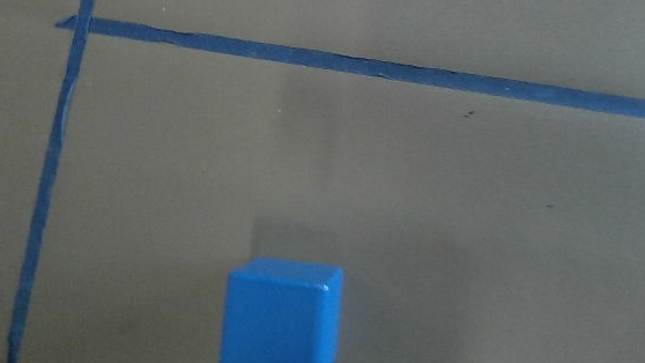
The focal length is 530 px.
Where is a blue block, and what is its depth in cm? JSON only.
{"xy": [282, 305], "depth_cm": 25.0}
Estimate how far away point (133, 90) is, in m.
0.32
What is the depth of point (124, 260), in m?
0.32
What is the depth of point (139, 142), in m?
0.32
